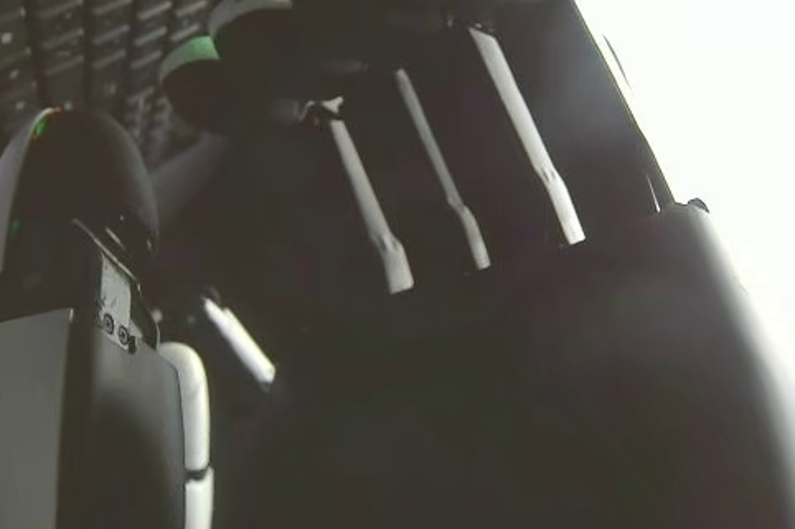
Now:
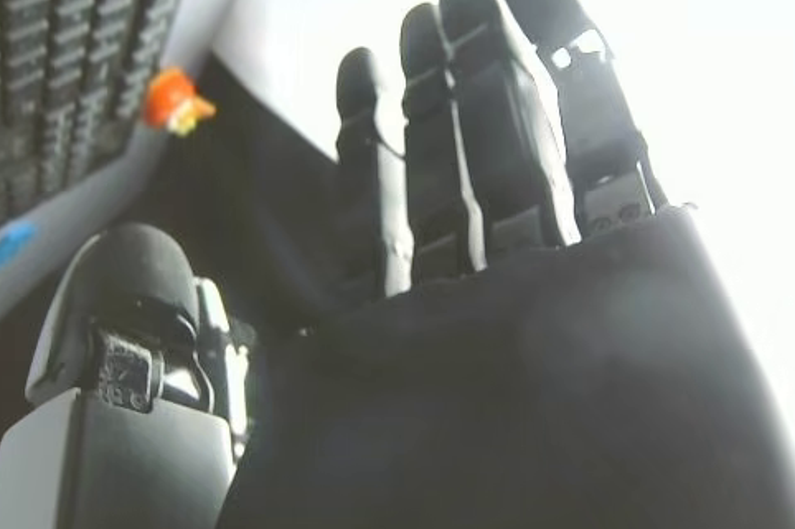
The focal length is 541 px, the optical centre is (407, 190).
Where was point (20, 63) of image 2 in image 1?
[104, 41]
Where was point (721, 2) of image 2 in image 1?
out of view
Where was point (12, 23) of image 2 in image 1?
out of view
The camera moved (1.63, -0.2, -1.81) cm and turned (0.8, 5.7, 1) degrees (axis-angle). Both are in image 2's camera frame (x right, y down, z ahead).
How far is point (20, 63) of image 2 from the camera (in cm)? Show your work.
In image 1: (104, 41)
Lens distortion: small
Corrected for the turn = (104, 41) rotated by (-0.8, -5.7, -1) degrees = (28, 46)
Disparity in y = 46 - 63 = -17 px
Pixels from centre = 46 - 190 = -144 px
Depth = (focal length · move down - pixels from centre · move ahead) / disparity = (541 · (-0.2) - (-144) · (-1.81)) / (-17) = (-108.2 - 260.64) / (-17) = -368.84 / (-17) = 21.7 cm
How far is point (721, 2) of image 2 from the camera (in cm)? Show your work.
In image 1: out of view, so can't triangulate
Depth by eye ≈ 36.0 cm
